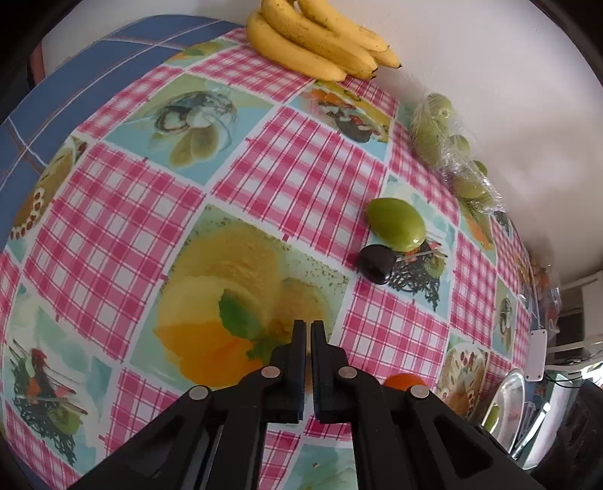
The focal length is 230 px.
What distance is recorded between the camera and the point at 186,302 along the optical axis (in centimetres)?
12.3

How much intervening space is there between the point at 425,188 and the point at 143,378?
31.3 centimetres

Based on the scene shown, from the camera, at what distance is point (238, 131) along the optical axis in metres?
0.16

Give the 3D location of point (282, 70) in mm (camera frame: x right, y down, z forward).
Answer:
(-29, -241, 210)

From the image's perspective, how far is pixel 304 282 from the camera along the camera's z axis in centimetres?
15.4

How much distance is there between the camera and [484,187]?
225 mm

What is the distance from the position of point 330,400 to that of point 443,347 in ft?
0.60

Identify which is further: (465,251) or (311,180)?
(465,251)

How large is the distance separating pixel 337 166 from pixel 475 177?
189 millimetres

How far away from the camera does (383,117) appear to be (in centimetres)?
25.2

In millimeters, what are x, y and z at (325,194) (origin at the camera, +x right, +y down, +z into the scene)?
(16, -57, 178)

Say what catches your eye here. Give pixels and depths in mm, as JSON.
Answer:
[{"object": "printed pink-checked oilcloth", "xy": [302, 170], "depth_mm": 176}]

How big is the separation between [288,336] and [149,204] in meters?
0.13

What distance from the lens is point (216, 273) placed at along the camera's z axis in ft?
0.44

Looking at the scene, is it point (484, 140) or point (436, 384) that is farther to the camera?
point (484, 140)

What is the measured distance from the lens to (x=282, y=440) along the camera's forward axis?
120 mm

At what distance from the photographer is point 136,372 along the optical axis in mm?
99

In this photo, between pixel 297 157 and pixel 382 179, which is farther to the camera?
pixel 382 179
